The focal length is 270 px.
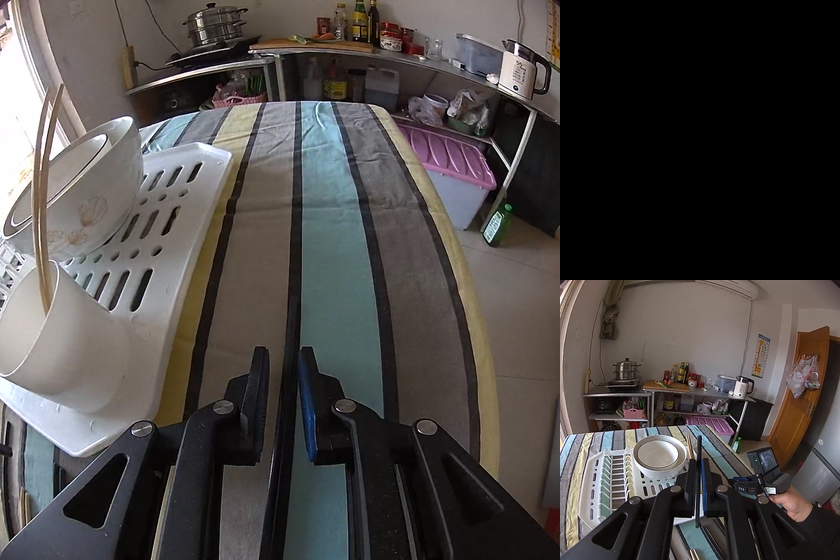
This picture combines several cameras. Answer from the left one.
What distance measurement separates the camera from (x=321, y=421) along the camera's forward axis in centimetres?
7.3

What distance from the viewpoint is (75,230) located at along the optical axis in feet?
0.476

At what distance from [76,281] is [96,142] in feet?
0.431

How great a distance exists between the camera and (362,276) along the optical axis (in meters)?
0.158

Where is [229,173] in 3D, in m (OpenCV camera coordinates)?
(-0.048, -0.101, 0.234)

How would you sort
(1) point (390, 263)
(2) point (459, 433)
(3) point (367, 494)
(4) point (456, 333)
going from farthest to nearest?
1. (1) point (390, 263)
2. (4) point (456, 333)
3. (2) point (459, 433)
4. (3) point (367, 494)

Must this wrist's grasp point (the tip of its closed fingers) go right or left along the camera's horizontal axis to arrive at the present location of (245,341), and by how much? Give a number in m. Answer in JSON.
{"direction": "left", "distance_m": 0.020}

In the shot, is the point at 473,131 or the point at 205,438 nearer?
the point at 205,438

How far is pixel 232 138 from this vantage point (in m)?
0.278

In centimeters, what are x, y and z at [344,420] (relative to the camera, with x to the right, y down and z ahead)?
(2.0, 4.3, 7.1)

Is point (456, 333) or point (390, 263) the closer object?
point (456, 333)

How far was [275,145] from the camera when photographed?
25.6 cm

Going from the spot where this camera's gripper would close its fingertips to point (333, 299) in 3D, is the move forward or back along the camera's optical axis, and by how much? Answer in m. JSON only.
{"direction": "forward", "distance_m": 0.024}

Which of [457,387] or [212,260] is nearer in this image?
[457,387]

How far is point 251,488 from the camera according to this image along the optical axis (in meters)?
0.099

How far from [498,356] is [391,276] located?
3.217 feet

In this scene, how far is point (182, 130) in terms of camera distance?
0.315 m

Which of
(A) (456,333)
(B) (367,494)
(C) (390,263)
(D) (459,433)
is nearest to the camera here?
(B) (367,494)

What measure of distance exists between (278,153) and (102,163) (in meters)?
0.168

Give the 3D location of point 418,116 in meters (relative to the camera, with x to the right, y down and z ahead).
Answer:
(0.638, -0.765, 0.935)

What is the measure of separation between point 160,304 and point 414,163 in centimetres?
25.5

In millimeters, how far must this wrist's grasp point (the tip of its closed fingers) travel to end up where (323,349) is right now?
23

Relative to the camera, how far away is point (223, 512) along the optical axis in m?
0.091

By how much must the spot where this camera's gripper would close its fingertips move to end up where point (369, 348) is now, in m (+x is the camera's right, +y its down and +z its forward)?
(0.046, -0.004, 0.005)

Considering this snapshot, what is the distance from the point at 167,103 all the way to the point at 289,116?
1.146 meters

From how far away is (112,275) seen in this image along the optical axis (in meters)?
0.174

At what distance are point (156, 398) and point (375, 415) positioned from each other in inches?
3.94
